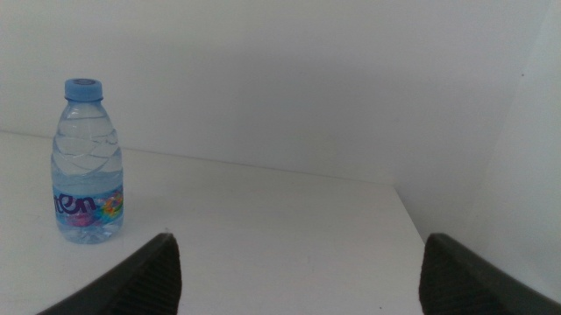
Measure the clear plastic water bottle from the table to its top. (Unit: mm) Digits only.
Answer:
164
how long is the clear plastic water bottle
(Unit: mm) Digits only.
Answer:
165
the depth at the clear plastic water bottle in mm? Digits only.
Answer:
381
